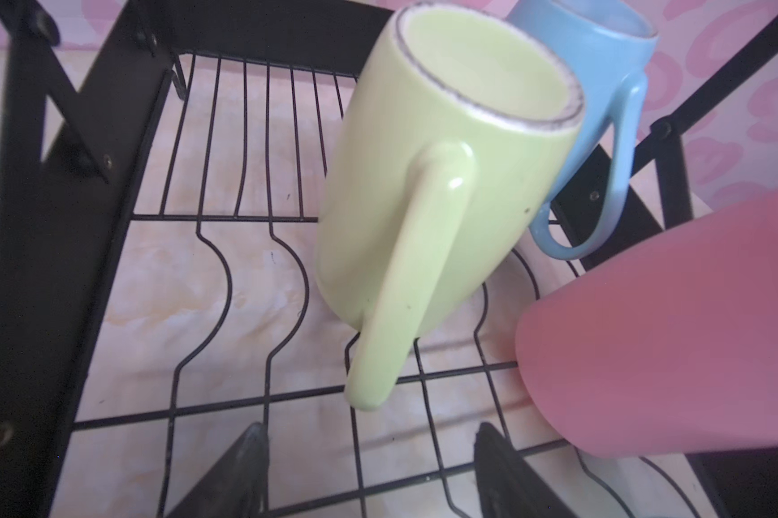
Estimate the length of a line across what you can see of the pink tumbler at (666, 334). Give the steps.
True size ~ 8.0 cm
Edge pixels: (660, 234), (674, 451)
Size in the image = sqrt((674 - 660)**2 + (451 - 234)**2) = 217 px
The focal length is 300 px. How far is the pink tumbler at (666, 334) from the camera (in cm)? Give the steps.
Depth = focal length * true size / size in the image = 300 * 8.0 / 217 = 11.1 cm
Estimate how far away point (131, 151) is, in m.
0.15
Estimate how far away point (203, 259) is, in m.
0.16
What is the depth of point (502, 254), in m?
0.10
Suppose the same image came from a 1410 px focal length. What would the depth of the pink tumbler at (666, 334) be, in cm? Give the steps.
Depth = focal length * true size / size in the image = 1410 * 8.0 / 217 = 52.0 cm
